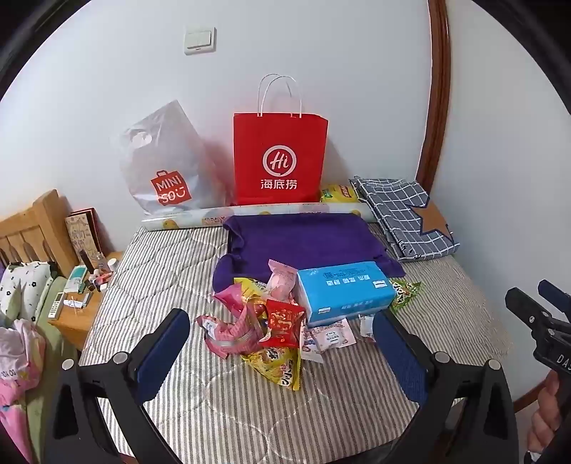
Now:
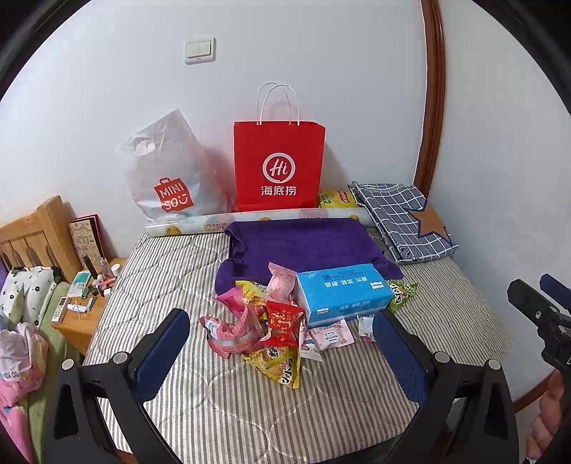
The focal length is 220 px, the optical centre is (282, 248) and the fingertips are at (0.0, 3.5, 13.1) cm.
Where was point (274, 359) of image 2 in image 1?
[274, 361]
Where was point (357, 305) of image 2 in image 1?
[359, 305]
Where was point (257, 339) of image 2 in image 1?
[256, 340]
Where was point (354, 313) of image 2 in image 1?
[356, 312]
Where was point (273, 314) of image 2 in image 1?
[273, 314]
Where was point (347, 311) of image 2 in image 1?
[349, 311]
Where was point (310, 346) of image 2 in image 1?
[311, 347]
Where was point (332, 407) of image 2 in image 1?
[332, 409]
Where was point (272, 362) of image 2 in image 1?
[271, 365]
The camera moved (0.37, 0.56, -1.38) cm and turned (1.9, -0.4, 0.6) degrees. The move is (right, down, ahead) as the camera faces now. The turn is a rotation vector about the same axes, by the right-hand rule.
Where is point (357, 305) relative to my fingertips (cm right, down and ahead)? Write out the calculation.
Match in image 1: (359, 305)
Lens distortion: small
Corrected for the turn = (359, 305) rotated by (-1.9, 0.4, -0.6) degrees = (362, 312)
Parallax in y = 312 - 305 = 7 px, too small to triangulate
Depth by eye ≈ 33.1 cm
Right of the camera ≈ 12.1 cm
Down from the camera ≈ 9.2 cm
From the fingertips = (right, down, depth) - fingertips = (12.1, 9.2, 33.1) - (0.0, 3.5, 13.1) = (12.1, 5.7, 20.0) cm
Between the fingers? no
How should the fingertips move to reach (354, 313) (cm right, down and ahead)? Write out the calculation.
Match in image 1: (356, 312)
Lens distortion: small
Corrected for the turn = (356, 312) rotated by (-1.9, 0.4, -0.6) degrees = (359, 319)
Parallax in y = 319 - 313 = 6 px, too small to triangulate
Depth by eye ≈ 34.5 cm
Right of the camera ≈ 12.3 cm
Down from the camera ≈ 11.0 cm
From the fingertips = (right, down, depth) - fingertips = (12.3, 11.0, 34.5) - (0.0, 3.5, 13.1) = (12.3, 7.5, 21.4) cm
Between the fingers? no
